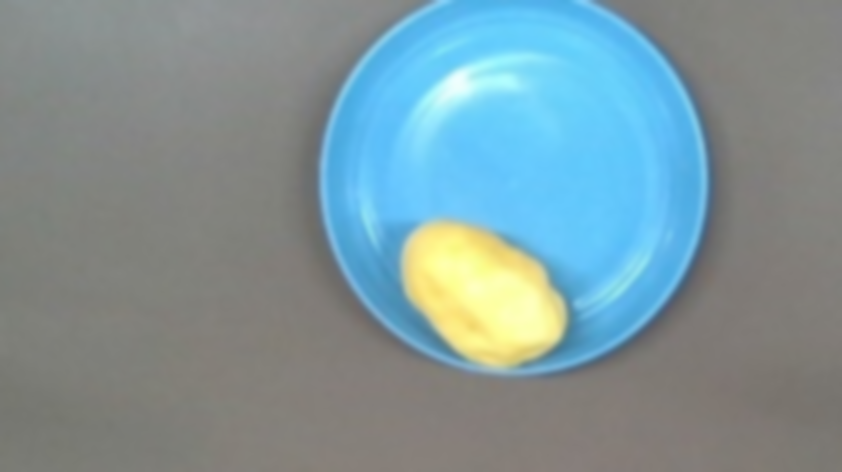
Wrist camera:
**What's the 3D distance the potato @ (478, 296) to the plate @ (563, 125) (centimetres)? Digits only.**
10.3

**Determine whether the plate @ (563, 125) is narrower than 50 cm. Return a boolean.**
True

